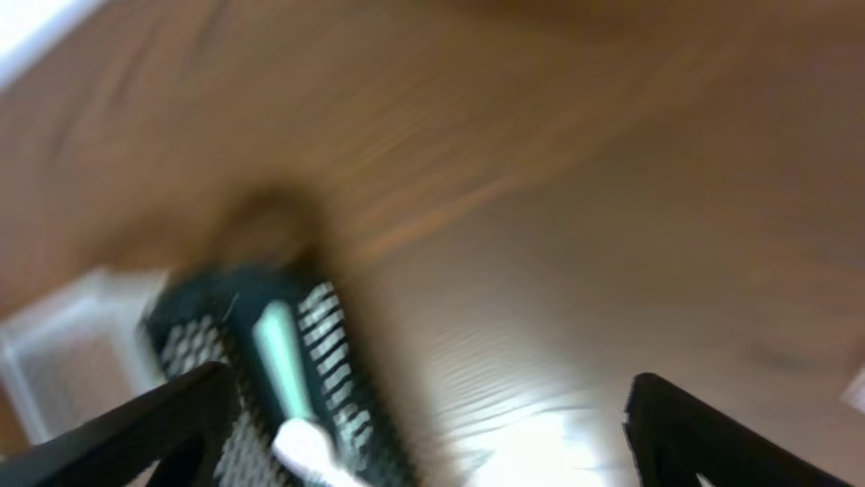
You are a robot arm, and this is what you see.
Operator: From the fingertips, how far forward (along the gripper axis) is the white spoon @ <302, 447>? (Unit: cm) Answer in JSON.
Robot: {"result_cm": 20.4}
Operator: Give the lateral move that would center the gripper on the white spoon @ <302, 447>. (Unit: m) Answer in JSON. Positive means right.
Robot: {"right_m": -0.114}
